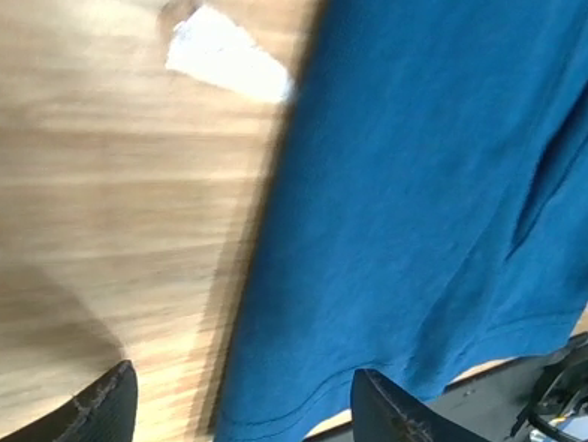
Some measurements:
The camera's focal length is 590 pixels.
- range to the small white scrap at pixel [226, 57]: 11 centimetres.
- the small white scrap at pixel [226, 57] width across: 1 centimetre.
